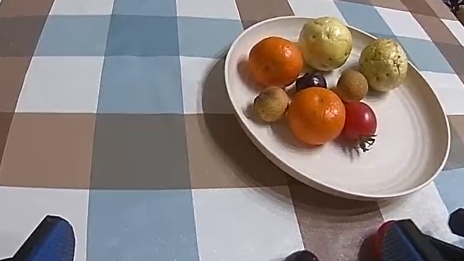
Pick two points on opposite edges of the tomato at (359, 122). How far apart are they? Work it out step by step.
Real size ≈ 3.3 cm
Edges: (357, 145), (362, 102)
Size in pixels = sqrt((362 - 357)^2 + (145 - 102)^2) = 43 px
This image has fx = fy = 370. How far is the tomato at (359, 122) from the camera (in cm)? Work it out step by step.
Depth = focal length * real size / size in pixels = 370 * 3.3 / 43 = 28.4 cm
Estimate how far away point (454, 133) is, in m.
0.318
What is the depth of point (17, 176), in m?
0.214
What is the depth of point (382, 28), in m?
0.425
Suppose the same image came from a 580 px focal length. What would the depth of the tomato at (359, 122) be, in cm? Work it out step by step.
Depth = focal length * real size / size in pixels = 580 * 3.3 / 43 = 44.5 cm
